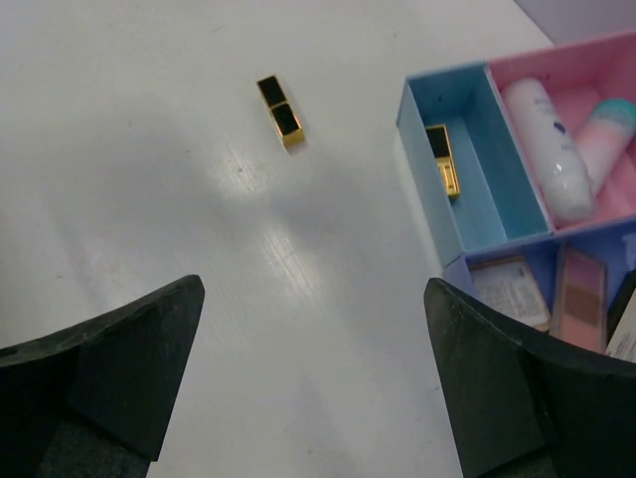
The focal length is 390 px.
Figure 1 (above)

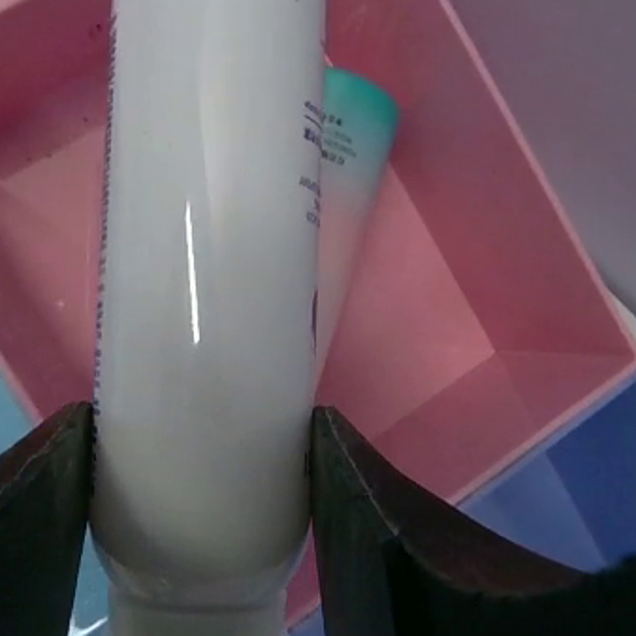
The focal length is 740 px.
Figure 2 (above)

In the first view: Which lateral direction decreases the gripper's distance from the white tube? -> right
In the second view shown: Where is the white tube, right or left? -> left
